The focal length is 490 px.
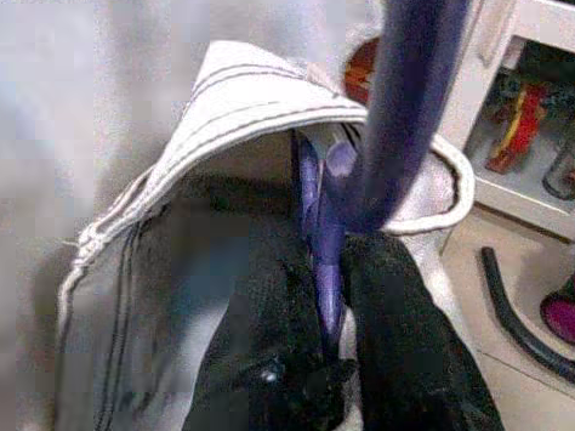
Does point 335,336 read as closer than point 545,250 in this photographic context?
Yes

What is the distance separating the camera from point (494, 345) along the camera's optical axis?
2.978 ft

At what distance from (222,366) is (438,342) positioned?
29 mm

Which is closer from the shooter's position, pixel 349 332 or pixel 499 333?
pixel 349 332

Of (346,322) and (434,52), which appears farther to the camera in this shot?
(346,322)

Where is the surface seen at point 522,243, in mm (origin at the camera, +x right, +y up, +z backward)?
(492, -58, -1032)

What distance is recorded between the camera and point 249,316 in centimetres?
6.9

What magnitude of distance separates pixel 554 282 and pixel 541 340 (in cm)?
13.2

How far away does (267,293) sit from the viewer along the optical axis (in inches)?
2.84

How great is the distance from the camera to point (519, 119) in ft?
3.23

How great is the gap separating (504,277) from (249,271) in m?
1.02

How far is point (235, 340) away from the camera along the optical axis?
6.7cm

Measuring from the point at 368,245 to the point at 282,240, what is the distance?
0.01 meters

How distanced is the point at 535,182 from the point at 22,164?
1073mm

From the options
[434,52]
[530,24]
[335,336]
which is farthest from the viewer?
[530,24]

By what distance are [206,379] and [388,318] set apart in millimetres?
26

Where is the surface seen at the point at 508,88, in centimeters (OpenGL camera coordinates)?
(43.8, 25.2, -96.9)

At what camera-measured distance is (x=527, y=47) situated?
0.85m

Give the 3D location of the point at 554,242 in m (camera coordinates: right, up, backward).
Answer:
(0.562, -0.056, -1.032)

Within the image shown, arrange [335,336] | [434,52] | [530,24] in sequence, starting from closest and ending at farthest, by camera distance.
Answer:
[434,52], [335,336], [530,24]

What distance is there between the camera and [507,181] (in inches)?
41.81

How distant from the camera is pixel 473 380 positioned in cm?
6.4

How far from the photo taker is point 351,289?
7.9cm
